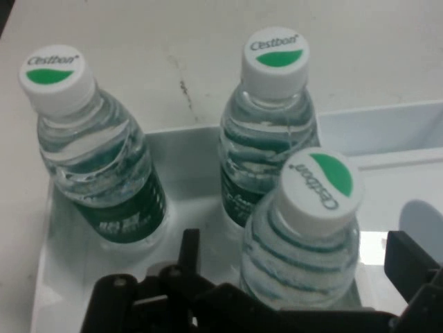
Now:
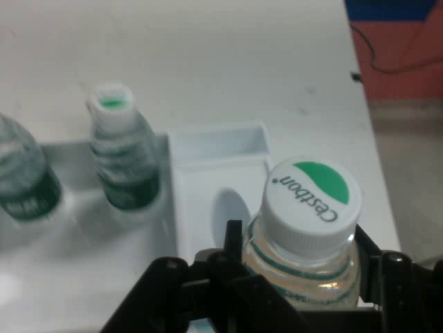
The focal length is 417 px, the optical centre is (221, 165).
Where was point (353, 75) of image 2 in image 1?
out of view
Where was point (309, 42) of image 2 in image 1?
out of view
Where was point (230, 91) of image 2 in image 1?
[368, 65]
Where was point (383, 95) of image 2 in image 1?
out of view
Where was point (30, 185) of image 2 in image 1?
[133, 193]
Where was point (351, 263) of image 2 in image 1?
out of view
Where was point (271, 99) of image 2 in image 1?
[427, 73]
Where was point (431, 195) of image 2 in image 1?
out of view
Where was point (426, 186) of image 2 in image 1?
out of view
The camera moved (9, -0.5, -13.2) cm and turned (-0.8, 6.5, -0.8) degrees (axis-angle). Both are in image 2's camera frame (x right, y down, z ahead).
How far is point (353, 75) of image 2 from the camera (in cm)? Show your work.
In image 1: out of view, so can't triangulate
Estimated depth ≈ 60.5 cm
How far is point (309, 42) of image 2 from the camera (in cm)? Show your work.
In image 1: out of view, so can't triangulate
Estimated depth ≈ 63.4 cm
